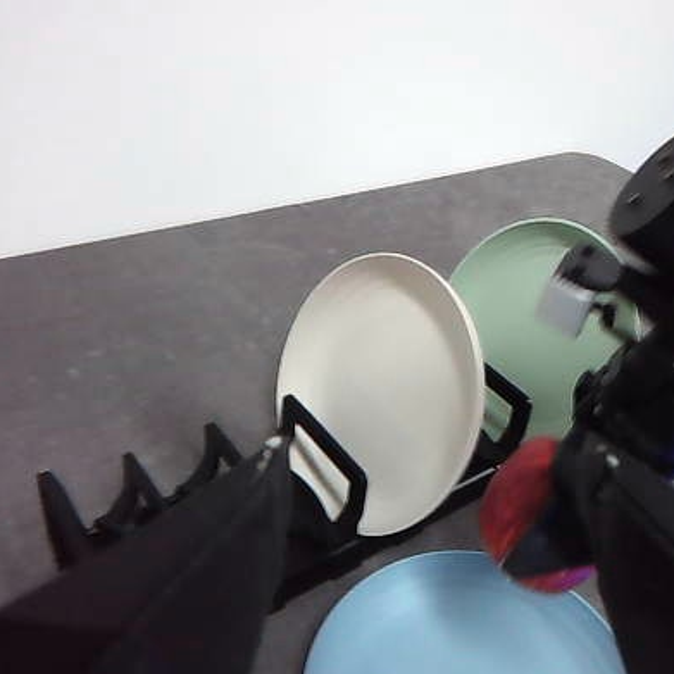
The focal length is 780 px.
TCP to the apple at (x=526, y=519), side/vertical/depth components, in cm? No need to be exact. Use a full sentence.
Your fingertips get to the apple at (x=526, y=519) if you move the hand 4 cm to the right, 16 cm down and 22 cm forward.

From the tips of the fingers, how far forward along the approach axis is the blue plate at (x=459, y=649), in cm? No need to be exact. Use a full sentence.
Ignoring sideways offset, the blue plate at (x=459, y=649) is ahead of the fingertips along the tool axis by 28 cm.

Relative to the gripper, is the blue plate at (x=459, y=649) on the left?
No.

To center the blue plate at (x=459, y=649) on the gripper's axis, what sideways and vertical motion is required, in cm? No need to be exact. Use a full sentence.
The in-plane displacement from the gripper axis to the blue plate at (x=459, y=649) amounts to 1 cm to the right and 30 cm down.

